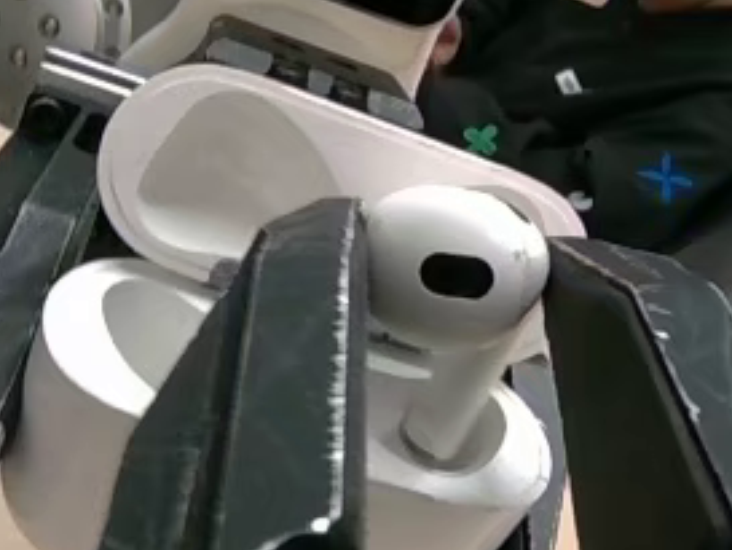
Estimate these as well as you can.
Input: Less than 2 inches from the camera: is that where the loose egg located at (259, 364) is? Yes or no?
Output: I can't see the loose egg here.
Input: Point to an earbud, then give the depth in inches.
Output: (451, 277), 3.9 inches
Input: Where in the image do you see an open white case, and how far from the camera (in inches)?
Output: (84, 444), 3.8 inches
